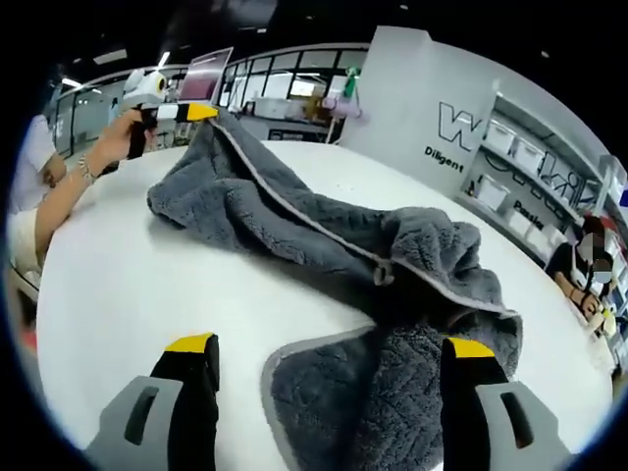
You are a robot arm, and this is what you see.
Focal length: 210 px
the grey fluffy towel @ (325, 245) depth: 8 inches
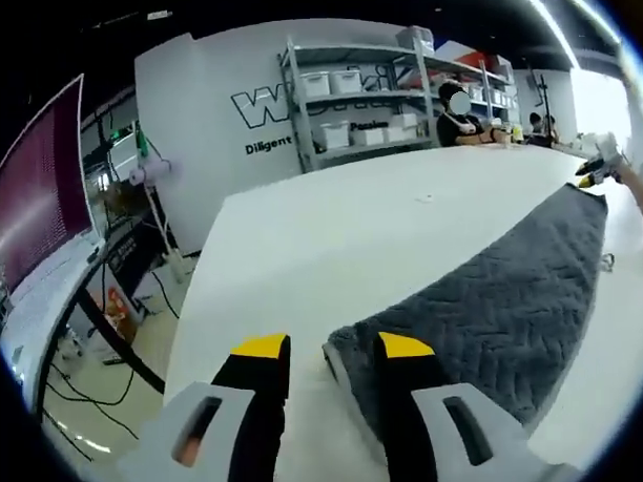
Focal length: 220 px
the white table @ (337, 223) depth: 16 inches
